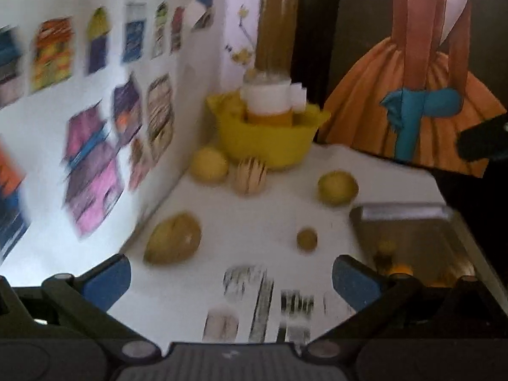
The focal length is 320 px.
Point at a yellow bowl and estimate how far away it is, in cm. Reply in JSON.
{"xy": [279, 147], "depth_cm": 51.2}
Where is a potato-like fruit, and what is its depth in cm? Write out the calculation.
Pixel: (175, 238)
Opposite edges: (144, 254), (200, 227)
Apparent span = √((200 - 144)² + (254 - 227)²) = 62 px
Actual span ≈ 7.1 cm
Depth = focal length × actual span / apparent span = 320 × 7.1 / 62 = 36.6 cm
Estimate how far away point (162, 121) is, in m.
0.39
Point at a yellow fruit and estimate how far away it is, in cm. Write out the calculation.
Pixel: (338, 187)
Opposite edges: (334, 171), (341, 204)
Apparent span = √((341 - 334)² + (204 - 171)²) = 34 px
Actual span ≈ 5.3 cm
Depth = focal length × actual span / apparent span = 320 × 5.3 / 34 = 49.9 cm
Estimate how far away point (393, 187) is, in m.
0.54
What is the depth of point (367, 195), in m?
0.51
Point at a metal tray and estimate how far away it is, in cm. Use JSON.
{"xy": [428, 236], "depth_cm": 41.1}
